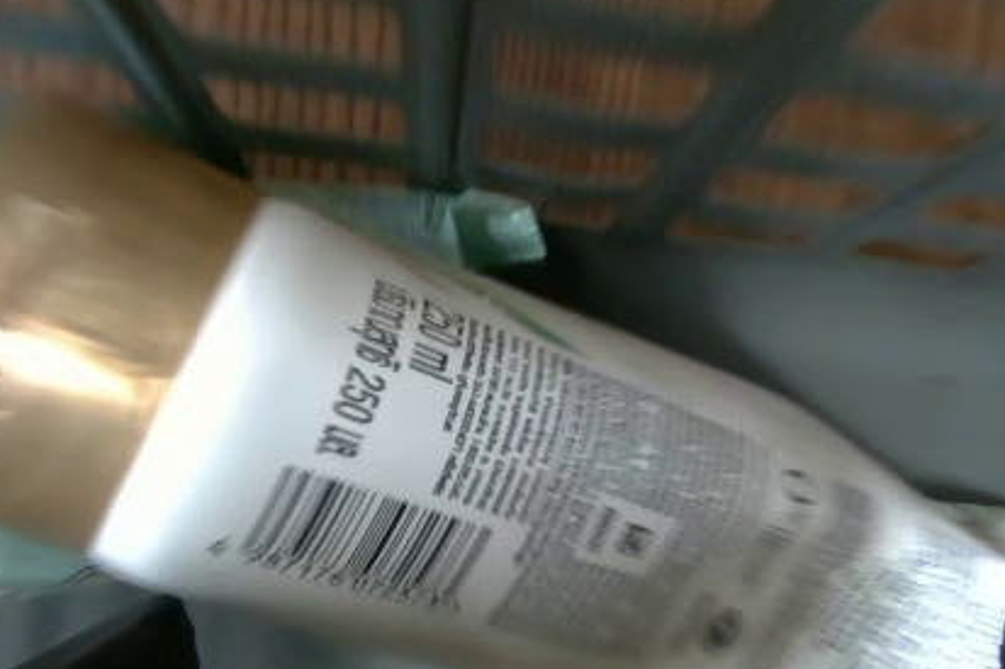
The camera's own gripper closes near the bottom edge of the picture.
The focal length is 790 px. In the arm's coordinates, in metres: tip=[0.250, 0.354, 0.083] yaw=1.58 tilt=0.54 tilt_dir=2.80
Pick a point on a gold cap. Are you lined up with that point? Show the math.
Gold cap: at (27, 310)
Spot straight below the gripper: (571, 626)
Error right in the picture ≈ -0.057 m
Error up in the picture ≈ 0.037 m
Picture right, in the arm's axes = (cos(yaw), sin(yaw)) = (cos(1.58), sin(1.58)) = (-0.009, 1.000)
Picture up, in the arm's axes = (-sin(yaw), cos(yaw)) = (-1.000, -0.009)
Move = error right × picture right + error up × picture up = -0.057 × (-0.009, 1.000) + 0.037 × (-1.000, -0.009) = (-0.036, -0.057) m
Target = tip + move = (0.250, 0.354) + (-0.036, -0.057) = (0.214, 0.297) m
Length of the move = √((-0.036)² + (-0.057)²) = 0.067 m
Lined up (within 0.02 m)? 0.067 ≥ 0.02, so no
